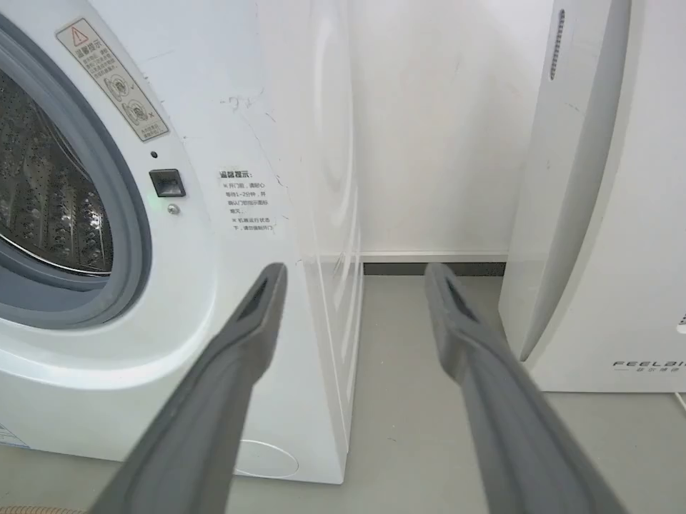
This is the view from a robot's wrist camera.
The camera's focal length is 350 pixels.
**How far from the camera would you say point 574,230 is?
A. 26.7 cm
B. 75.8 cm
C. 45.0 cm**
C

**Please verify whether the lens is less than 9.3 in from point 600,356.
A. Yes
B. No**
B

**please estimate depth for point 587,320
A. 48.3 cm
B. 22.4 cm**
A

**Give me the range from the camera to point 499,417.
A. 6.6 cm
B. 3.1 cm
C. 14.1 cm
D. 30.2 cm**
A

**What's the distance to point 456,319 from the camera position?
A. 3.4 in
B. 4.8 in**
A

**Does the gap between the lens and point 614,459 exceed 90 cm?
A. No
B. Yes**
A

